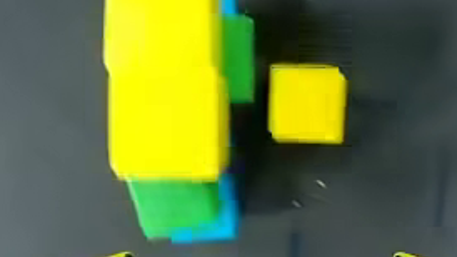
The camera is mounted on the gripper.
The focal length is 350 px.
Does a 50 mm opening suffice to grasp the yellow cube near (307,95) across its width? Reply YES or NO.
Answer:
YES.
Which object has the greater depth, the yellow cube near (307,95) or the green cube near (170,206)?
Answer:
yellow cube
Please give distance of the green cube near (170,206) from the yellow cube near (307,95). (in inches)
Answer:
2.8
